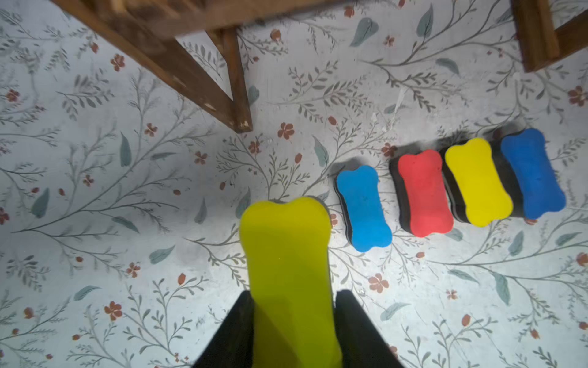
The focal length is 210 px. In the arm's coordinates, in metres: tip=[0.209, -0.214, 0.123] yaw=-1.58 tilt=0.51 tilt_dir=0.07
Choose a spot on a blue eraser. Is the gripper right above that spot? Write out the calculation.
Blue eraser: pixel (370, 233)
Where the gripper would land: (293, 300)
Error right in the image: about 0.064 m
Error up in the image: about 0.013 m
Image right, in the arm's axes = (cos(yaw), sin(yaw)) = (cos(-1.58), sin(-1.58)) = (-0.009, -1.000)
Image up, in the arm's axes = (-sin(yaw), cos(yaw)) = (1.000, -0.009)
Move = error right * image right + error up * image up = 0.064 * (-0.009, -1.000) + 0.013 * (1.000, -0.009) = (0.012, -0.064) m
Goal = tip + move = (0.209, -0.214) + (0.012, -0.064) = (0.221, -0.278) m
Distance to move = sqrt(0.012^2 + (-0.064)^2) = 0.065 m
Lined up (within 0.02 m)? 0.065 >= 0.02, so no
